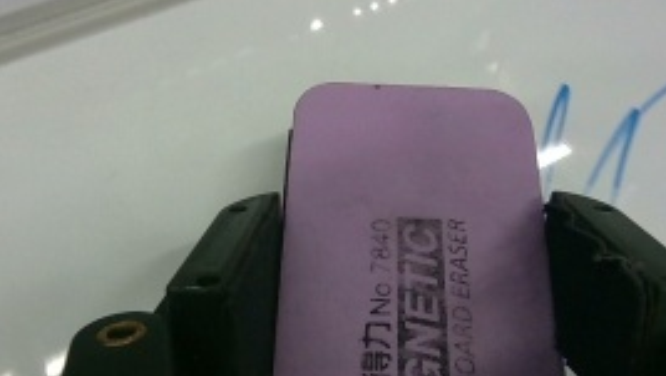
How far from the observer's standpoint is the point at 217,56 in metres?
0.159

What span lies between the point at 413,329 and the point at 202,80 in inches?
4.02

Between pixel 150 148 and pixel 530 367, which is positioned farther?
pixel 150 148

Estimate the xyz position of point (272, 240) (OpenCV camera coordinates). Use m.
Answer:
(-0.010, 0.008, 0.086)

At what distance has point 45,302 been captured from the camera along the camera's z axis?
126 mm

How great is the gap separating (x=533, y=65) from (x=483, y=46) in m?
0.015

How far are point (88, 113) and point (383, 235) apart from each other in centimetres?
10.1

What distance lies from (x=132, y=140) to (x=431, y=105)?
0.084 m

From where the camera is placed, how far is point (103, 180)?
141 mm

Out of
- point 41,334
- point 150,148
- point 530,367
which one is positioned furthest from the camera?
point 150,148

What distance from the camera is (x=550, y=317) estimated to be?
0.082 m

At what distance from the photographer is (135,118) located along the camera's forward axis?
0.490 ft

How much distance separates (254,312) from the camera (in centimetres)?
7.6

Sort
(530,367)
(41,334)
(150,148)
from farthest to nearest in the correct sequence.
(150,148) → (41,334) → (530,367)

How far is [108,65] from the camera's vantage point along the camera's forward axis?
158 millimetres

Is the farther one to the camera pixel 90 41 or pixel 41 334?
pixel 90 41

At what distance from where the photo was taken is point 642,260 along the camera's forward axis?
0.227 feet

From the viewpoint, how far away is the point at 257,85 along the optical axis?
0.153m

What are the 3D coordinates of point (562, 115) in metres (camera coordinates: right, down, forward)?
(0.063, -0.020, 0.145)

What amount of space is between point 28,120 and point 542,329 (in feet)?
0.457

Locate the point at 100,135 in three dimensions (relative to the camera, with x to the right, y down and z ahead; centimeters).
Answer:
(-6.1, -1.4, 14.7)

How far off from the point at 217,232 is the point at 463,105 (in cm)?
5.1

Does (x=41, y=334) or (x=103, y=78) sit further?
(x=103, y=78)
